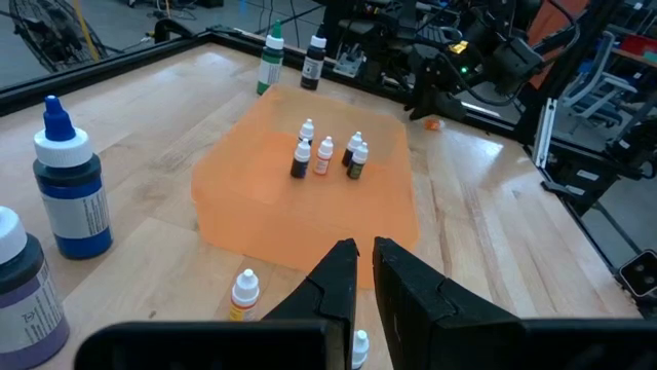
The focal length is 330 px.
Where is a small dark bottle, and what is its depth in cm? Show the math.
Position in the image: (302, 153)
Opposite edges: (297, 177), (306, 139)
Apparent size = sqrt((306 - 297)**2 + (177 - 139)**2) = 39 px
Physical size ~ 4.6 cm
Depth = focal length * physical size / apparent size = 330 * 4.6 / 39 = 38.9 cm
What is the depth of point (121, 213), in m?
0.290
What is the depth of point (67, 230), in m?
0.227
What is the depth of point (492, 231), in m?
0.422
